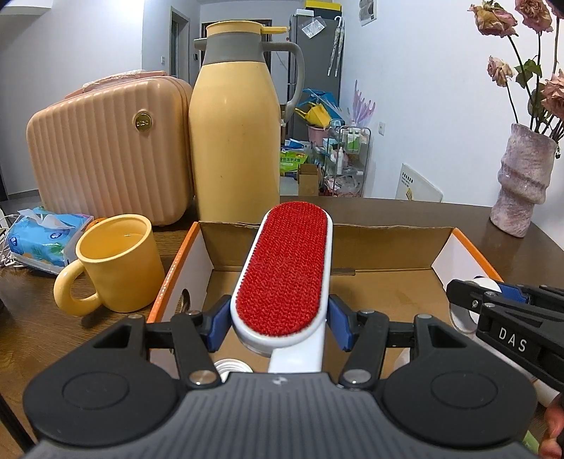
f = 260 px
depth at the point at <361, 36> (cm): 172.3
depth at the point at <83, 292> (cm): 27.0
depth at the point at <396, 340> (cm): 9.3
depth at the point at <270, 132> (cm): 35.5
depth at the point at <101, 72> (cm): 179.7
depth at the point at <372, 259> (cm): 31.9
